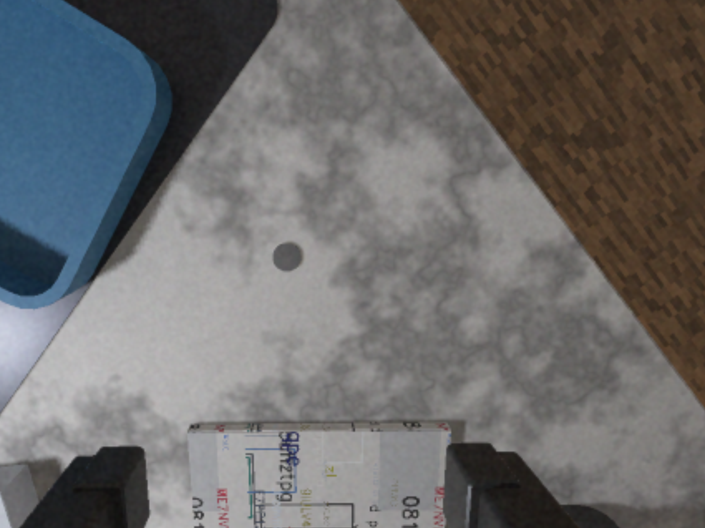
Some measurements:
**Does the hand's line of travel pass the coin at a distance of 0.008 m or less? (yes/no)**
No.

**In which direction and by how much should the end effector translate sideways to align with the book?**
0.019 m to the right.

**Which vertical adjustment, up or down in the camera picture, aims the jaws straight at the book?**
Down.

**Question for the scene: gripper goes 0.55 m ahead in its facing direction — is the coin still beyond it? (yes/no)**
No.

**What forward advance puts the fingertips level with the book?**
About 0.227 m.

